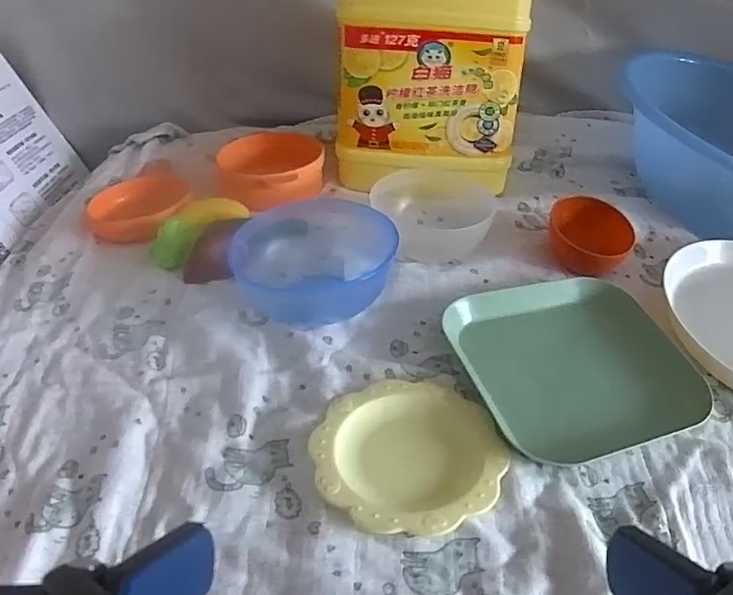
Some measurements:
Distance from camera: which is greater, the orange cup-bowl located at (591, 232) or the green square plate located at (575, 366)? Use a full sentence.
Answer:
Of the pair the orange cup-bowl located at (591, 232) and the green square plate located at (575, 366), the one farther out is the orange cup-bowl.
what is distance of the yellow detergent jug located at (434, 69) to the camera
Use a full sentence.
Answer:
The distance between the camera and the yellow detergent jug located at (434, 69) comes out to 0.459 metres.
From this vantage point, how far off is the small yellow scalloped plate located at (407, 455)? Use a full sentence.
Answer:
The small yellow scalloped plate located at (407, 455) has a depth from the camera of 0.306 metres.
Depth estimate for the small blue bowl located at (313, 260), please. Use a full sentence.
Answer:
Along the camera's viewing axis, the small blue bowl located at (313, 260) is 0.436 metres out.
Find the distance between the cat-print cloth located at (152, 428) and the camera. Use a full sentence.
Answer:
The picture puts the cat-print cloth located at (152, 428) at a depth of 0.325 metres.
